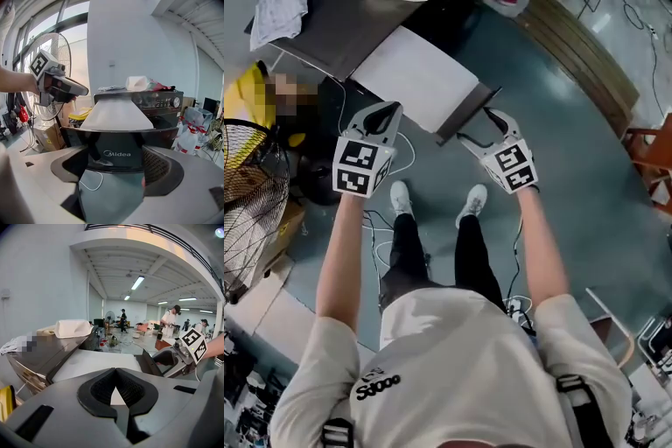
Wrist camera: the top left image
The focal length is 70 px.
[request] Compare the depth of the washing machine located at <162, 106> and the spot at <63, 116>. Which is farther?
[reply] spot at <63, 116>
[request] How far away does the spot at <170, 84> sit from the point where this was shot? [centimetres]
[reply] 100.4
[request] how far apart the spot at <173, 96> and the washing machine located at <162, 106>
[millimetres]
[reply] 112
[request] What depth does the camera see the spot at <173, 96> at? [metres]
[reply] 0.347
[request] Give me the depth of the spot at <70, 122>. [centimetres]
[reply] 85.9
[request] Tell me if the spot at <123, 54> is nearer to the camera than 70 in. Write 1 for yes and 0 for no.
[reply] 1
